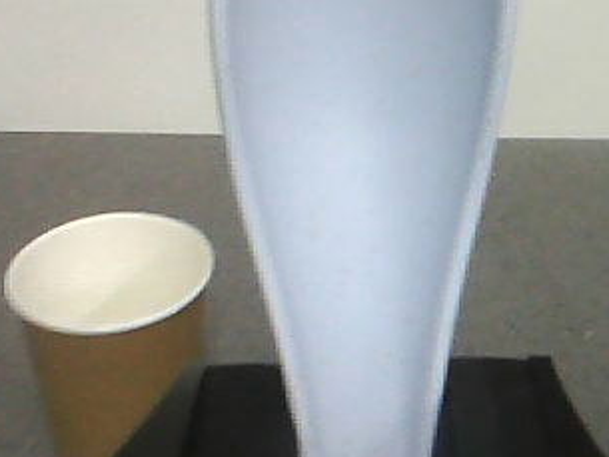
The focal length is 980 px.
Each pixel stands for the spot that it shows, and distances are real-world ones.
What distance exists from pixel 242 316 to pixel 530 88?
0.354m

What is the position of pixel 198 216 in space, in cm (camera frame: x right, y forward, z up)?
(-7.7, 73.1, 0.9)

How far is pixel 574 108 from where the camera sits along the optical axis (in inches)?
33.04

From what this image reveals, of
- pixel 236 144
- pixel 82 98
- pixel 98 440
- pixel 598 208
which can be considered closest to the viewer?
pixel 236 144

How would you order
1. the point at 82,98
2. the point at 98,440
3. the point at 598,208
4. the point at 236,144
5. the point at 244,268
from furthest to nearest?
1. the point at 82,98
2. the point at 598,208
3. the point at 244,268
4. the point at 98,440
5. the point at 236,144

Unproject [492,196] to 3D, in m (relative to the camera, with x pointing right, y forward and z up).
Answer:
(0.147, 0.761, 0.024)

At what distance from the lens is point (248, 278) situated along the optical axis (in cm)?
66.1

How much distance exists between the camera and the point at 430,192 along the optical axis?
0.362 ft

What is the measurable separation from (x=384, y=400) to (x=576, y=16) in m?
0.752

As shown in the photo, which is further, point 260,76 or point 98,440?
point 98,440

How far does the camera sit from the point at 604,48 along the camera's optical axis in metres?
0.811

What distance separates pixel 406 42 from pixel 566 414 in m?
0.050

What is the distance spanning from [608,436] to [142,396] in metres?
0.258

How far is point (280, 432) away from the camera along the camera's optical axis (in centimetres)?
10.2

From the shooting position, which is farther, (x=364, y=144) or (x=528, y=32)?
(x=528, y=32)

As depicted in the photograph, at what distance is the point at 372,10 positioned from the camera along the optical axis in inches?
4.90

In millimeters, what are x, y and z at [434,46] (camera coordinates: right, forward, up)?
(16, 122, 23)

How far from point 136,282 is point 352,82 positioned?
1.276 feet

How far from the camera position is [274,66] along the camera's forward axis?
0.394 ft

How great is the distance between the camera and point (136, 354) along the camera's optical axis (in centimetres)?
42.7

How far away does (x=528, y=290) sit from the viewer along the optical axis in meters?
0.656

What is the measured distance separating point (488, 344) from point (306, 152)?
1.672 ft

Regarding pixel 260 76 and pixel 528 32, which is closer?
pixel 260 76
